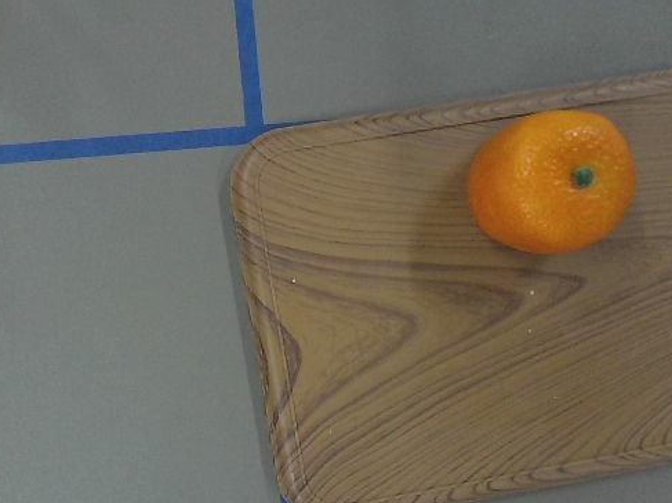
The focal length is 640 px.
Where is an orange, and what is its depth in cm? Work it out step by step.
Pixel: (554, 175)
Opposite edges: (551, 110), (551, 252)
Size in pixels = 252 - 110 = 142 px
True size: about 6.8 cm
Distance = focal length * true size / size in pixels = 640 * 6.8 / 142 = 30.6 cm
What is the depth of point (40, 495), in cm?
34.9
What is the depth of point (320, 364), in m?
0.344
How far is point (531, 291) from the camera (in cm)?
35.1
